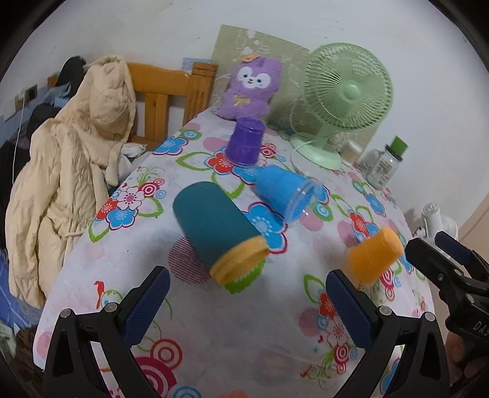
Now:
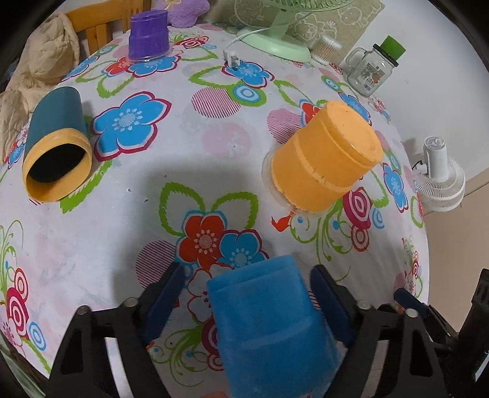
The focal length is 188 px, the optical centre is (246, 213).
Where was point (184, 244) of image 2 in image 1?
[321, 307]
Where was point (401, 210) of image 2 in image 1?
[409, 273]
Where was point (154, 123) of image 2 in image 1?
[282, 233]
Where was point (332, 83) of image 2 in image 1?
[358, 186]
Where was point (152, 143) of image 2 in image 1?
[287, 248]
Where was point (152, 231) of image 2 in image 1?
[305, 303]
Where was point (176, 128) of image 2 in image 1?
[297, 238]
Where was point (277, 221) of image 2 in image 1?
hidden
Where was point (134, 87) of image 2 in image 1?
[249, 194]
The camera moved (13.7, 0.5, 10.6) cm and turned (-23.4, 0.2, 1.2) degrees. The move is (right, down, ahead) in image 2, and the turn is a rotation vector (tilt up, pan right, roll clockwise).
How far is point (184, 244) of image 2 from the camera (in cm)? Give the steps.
Match in image 1: (321, 307)
Lens distortion: too large to triangulate
Estimated depth ≈ 12.5 cm
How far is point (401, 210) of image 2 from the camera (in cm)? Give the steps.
Match in image 1: (409, 273)
Lens distortion: too large to triangulate
Estimated depth ≈ 21.7 cm
